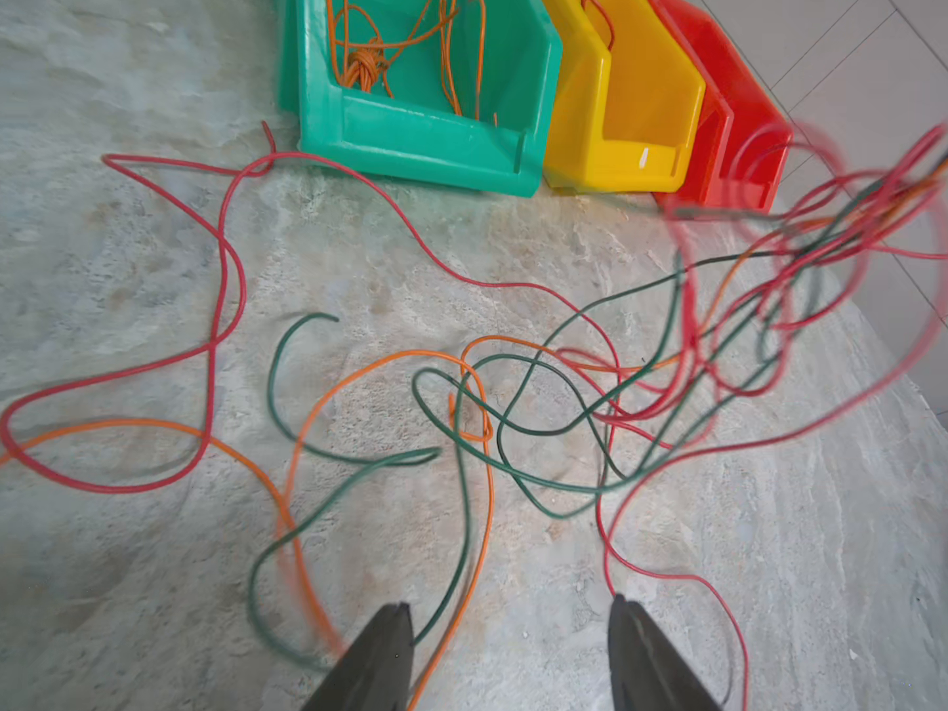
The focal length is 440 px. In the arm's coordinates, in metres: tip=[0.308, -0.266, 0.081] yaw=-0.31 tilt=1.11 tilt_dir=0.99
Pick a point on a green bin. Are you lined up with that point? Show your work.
Green bin: at (407, 136)
Going straight down, the gripper lands at: (413, 635)
Gap right in the image ~ -0.040 m
Gap up in the image ~ 0.176 m
Image right, in the arm's axes = (cos(yaw), sin(yaw)) = (cos(-0.31), sin(-0.31)) = (0.952, -0.305)
Image up, in the arm's axes = (-sin(yaw), cos(yaw)) = (0.305, 0.952)
Move = gap right * image right + gap up * image up = -0.040 * (0.952, -0.305) + 0.176 * (0.305, 0.952) = (0.016, 0.180) m
Target = tip + move = (0.308, -0.266) + (0.016, 0.180) = (0.324, -0.086) m
Distance to move = sqrt(0.016**2 + 0.180**2) = 0.181 m
Lined up (within 0.02 m)? 0.181 >= 0.02, so no
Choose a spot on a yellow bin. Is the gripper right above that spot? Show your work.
Yellow bin: at (630, 90)
Going straight down, the gripper lands at: (413, 635)
Gap right in the image ~ 0.109 m
Gap up in the image ~ 0.338 m
Image right, in the arm's axes = (cos(yaw), sin(yaw)) = (cos(-0.31), sin(-0.31)) = (0.952, -0.305)
Image up, in the arm's axes = (-sin(yaw), cos(yaw)) = (0.305, 0.952)
Move = gap right * image right + gap up * image up = 0.109 * (0.952, -0.305) + 0.338 * (0.305, 0.952) = (0.207, 0.289) m
Target = tip + move = (0.308, -0.266) + (0.207, 0.289) = (0.515, 0.023) m
Distance to move = sqrt(0.207**2 + 0.289**2) = 0.355 m
Lined up (within 0.02 m)? 0.355 >= 0.02, so no
